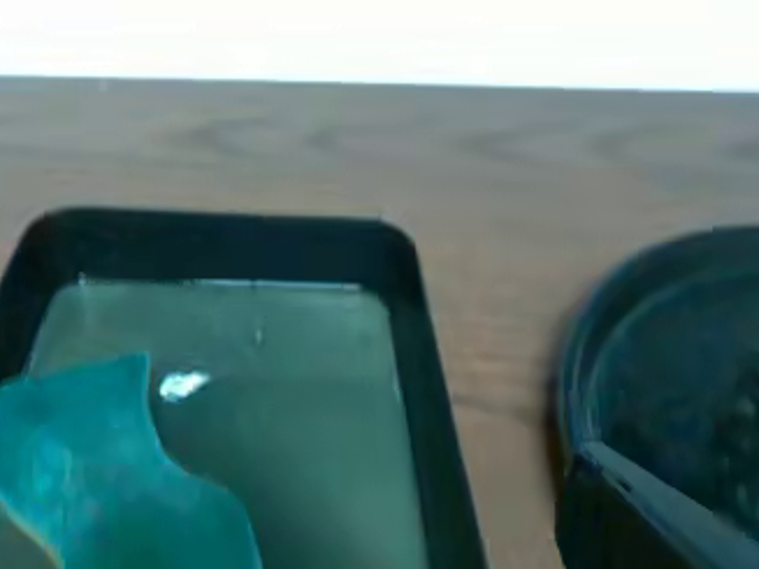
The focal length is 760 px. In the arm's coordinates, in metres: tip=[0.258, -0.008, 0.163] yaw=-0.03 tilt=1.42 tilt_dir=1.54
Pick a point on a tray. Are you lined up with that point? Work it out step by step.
Tray: pixel (439, 423)
Spot straight below the gripper: below the picture
Offset right in the picture ≈ 0.072 m
Offset up in the picture ≈ 0.134 m
Picture right, in the arm's axes = (cos(yaw), sin(yaw)) = (cos(-0.03), sin(-0.03)) = (1.000, -0.030)
Picture up, in the arm's axes = (-sin(yaw), cos(yaw)) = (0.030, 1.000)
Move = offset right × picture right + offset up × picture up = 0.072 × (1.000, -0.030) + 0.134 × (0.030, 1.000) = (0.076, 0.132) m
Goal = tip + move = (0.258, -0.008) + (0.076, 0.132) = (0.334, 0.124) m
Distance to move = √(0.076² + 0.132²) = 0.152 m
Lined up (within 0.02 m)? 0.152 ≥ 0.02, so no
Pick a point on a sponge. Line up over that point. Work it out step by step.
Sponge: pixel (114, 479)
Spot straight below the gripper: below the picture
Offset right in the picture ≈ -0.047 m
Offset up in the picture ≈ 0.104 m
Picture right, in the arm's axes = (cos(yaw), sin(yaw)) = (cos(-0.03), sin(-0.03)) = (1.000, -0.030)
Picture up, in the arm's axes = (-sin(yaw), cos(yaw)) = (0.030, 1.000)
Move = offset right × picture right + offset up × picture up = -0.047 × (1.000, -0.030) + 0.104 × (0.030, 1.000) = (-0.044, 0.105) m
Goal = tip + move = (0.258, -0.008) + (-0.044, 0.105) = (0.214, 0.097) m
Distance to move = √((-0.044)² + 0.105²) = 0.114 m
Lined up already (within 0.02 m)? 0.114 ≥ 0.02, so no
